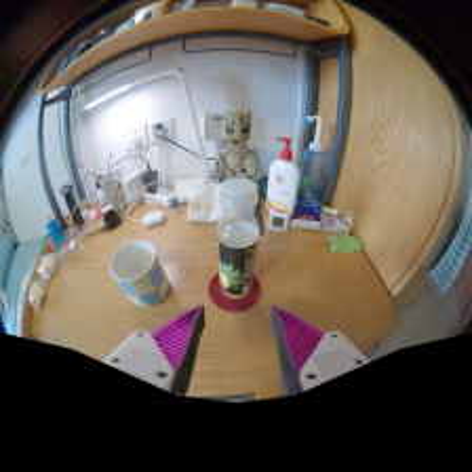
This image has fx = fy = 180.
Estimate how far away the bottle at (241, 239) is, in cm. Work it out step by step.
Actual span ≈ 4.8 cm
Endpoints: (218, 239), (258, 239)
Span in pixels = 258 - 218 = 40 px
Distance from the camera = focal length × actual span / span in pixels = 180 × 4.8 / 40 = 21.6 cm
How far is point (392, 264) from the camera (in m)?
0.270
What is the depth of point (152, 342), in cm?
8.2
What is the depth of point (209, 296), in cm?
29.3
